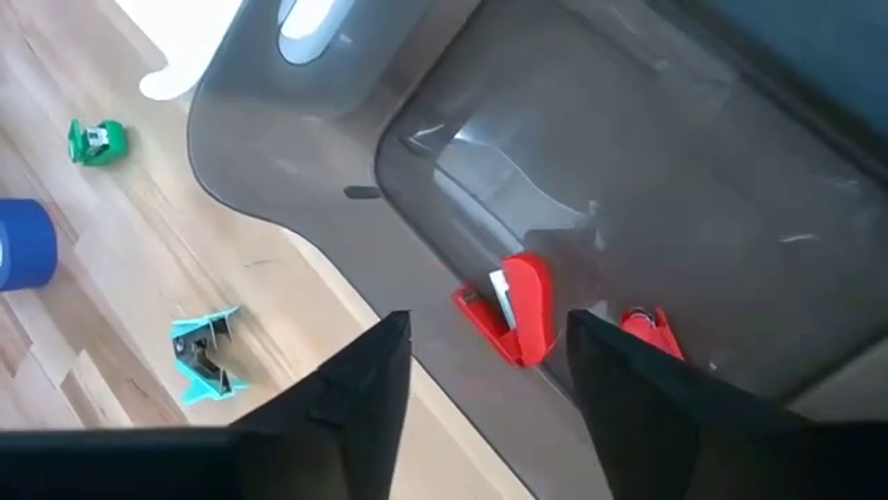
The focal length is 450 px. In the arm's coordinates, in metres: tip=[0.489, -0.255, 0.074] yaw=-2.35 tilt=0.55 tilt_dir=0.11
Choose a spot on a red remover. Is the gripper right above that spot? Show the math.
Red remover: at (514, 309)
Where the gripper would land: (543, 301)
Error right in the image ≈ -0.011 m
Error up in the image ≈ -0.003 m
Image right, in the arm's axes = (cos(yaw), sin(yaw)) = (cos(-2.35), sin(-2.35)) = (-0.703, -0.711)
Image up, in the arm's axes = (-sin(yaw), cos(yaw)) = (0.711, -0.703)
Move = error right * image right + error up * image up = -0.011 * (-0.703, -0.711) + (-0.003) * (0.711, -0.703) = (0.006, 0.010) m
Target = tip + move = (0.489, -0.255) + (0.006, 0.010) = (0.495, -0.245) m
Length of the move = sqrt(0.006^2 + 0.010^2) = 0.012 m
Lined up (within 0.02 m)? 0.012 < 0.02, so yes
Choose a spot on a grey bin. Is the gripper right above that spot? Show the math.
Grey bin: at (666, 181)
Where the gripper would land: (543, 301)
Error right in the image ≈ 0.038 m
Error up in the image ≈ 0.041 m
Image right, in the arm's axes = (cos(yaw), sin(yaw)) = (cos(-2.35), sin(-2.35)) = (-0.703, -0.711)
Image up, in the arm's axes = (-sin(yaw), cos(yaw)) = (0.711, -0.703)
Move = error right * image right + error up * image up = 0.038 * (-0.703, -0.711) + 0.041 * (0.711, -0.703) = (0.002, -0.056) m
Target = tip + move = (0.489, -0.255) + (0.002, -0.056) = (0.491, -0.311) m
Length of the move = sqrt(0.002^2 + (-0.056)^2) = 0.056 m
Lined up (within 0.02 m)? 0.056 >= 0.02, so no
